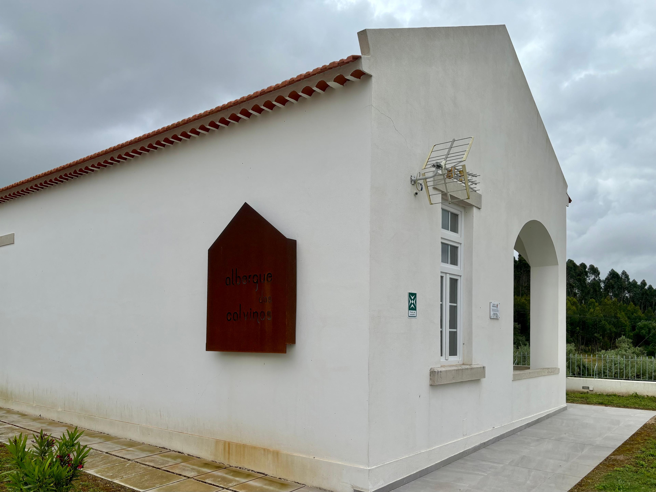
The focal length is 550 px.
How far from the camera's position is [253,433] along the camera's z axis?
6676 mm

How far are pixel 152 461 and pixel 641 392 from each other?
12.2 meters

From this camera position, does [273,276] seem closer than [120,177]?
Yes

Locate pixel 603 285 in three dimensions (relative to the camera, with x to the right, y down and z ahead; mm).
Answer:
(25467, 3677, 51219)

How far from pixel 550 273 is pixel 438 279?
18.7ft

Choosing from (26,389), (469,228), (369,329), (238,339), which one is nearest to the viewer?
(369,329)

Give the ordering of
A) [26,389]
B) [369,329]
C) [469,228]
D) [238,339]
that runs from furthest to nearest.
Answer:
[26,389] > [469,228] > [238,339] > [369,329]

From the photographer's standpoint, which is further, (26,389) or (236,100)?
(26,389)

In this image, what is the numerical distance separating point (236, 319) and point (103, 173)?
14.3ft

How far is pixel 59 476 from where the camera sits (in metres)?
4.31

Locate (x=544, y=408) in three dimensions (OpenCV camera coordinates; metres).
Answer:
(4.13, 3.09, 10.54)

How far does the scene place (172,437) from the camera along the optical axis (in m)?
7.64

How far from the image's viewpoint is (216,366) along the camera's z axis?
7223 mm

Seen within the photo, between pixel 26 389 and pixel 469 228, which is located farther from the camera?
pixel 26 389

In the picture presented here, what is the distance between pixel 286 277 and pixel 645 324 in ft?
105

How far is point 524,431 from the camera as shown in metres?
9.24

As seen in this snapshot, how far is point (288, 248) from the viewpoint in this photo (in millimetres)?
6348

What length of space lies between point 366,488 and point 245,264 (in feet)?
9.51

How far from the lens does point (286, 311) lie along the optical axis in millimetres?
6266

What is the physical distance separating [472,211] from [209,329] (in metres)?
4.09

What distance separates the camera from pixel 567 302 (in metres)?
36.3

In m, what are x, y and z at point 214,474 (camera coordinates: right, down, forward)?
(-1.32, 2.65, 6.40)

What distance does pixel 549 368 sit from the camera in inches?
446
